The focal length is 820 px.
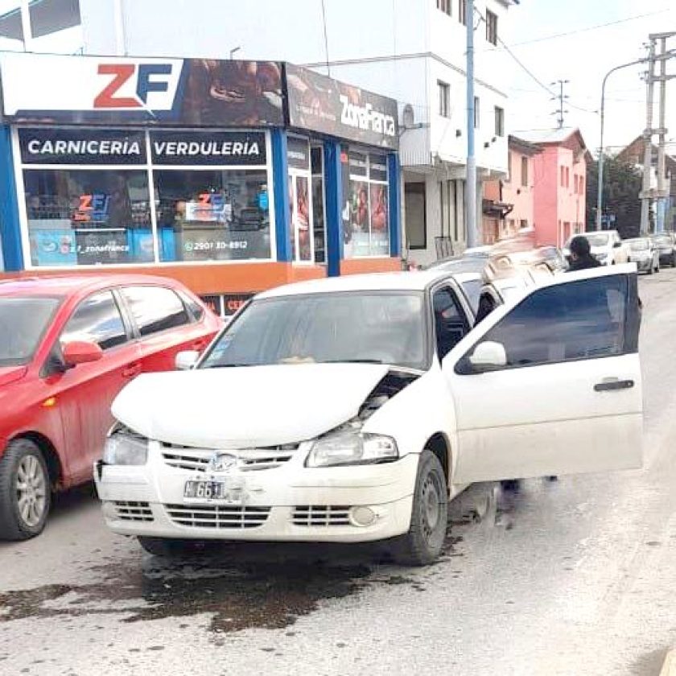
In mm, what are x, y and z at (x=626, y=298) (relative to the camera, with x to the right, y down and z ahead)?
(1794, -243, 5125)

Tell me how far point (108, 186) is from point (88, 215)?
74 centimetres

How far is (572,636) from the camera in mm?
3664

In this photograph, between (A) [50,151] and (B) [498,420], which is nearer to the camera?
(B) [498,420]

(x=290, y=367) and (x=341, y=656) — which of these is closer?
(x=341, y=656)

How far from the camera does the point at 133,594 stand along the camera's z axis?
4324 millimetres

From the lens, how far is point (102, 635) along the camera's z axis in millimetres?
3824

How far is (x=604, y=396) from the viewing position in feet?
16.0

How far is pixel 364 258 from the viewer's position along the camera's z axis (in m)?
22.8

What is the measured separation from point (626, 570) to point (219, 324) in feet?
15.2

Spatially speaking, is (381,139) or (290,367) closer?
(290,367)

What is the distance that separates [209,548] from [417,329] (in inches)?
73.4

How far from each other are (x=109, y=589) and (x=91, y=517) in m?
1.46

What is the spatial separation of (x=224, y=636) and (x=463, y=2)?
26323 mm

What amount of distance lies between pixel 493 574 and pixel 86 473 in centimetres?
299

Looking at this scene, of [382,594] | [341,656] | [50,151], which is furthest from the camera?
[50,151]

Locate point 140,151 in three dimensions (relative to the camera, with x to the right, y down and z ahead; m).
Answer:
(-4.17, -3.93, 17.38)

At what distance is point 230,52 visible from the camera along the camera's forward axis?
2445cm

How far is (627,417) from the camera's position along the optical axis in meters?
4.85

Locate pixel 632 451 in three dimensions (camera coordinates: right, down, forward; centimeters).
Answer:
(174, 67, 488)

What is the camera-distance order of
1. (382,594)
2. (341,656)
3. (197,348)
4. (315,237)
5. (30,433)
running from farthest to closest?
(315,237)
(197,348)
(30,433)
(382,594)
(341,656)

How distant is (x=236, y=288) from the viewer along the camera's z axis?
1811cm

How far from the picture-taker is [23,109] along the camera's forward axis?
52.5ft
